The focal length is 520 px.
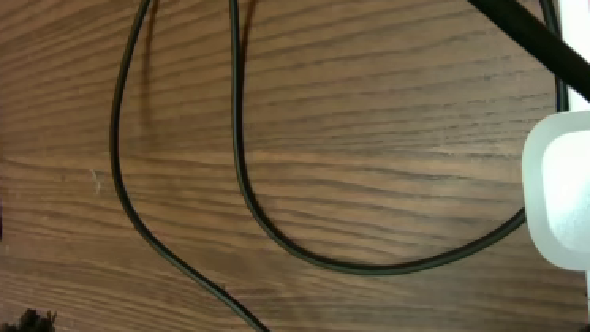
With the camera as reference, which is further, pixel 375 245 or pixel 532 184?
pixel 375 245

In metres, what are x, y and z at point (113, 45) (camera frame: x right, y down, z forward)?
(-0.115, -0.077, 0.333)

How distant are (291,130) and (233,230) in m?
0.066

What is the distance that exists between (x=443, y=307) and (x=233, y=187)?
12.7cm

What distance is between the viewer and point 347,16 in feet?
0.818

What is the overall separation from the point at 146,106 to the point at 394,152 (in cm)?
16.1

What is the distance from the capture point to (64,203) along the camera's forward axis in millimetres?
358

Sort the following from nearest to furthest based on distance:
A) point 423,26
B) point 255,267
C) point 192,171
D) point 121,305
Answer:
point 423,26, point 255,267, point 192,171, point 121,305

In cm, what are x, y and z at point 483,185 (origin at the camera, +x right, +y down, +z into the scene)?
(8.2, 0.9, 21.7)

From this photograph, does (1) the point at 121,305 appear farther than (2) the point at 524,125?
Yes

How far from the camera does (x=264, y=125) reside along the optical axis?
0.275m

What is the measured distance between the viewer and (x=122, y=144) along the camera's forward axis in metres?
0.329

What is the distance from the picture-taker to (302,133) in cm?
26.3

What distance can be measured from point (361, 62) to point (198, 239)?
0.450 feet

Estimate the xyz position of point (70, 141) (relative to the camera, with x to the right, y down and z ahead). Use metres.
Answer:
(-0.150, -0.017, 0.354)

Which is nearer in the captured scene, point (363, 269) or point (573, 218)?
point (573, 218)

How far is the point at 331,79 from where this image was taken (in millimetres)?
254

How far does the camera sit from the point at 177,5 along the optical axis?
0.305 m

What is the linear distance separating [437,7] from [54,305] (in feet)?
1.036

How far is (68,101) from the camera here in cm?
35.5

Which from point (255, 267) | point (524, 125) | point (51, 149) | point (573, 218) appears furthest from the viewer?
point (51, 149)

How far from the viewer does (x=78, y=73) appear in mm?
350

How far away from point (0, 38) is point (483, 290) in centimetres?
37.9
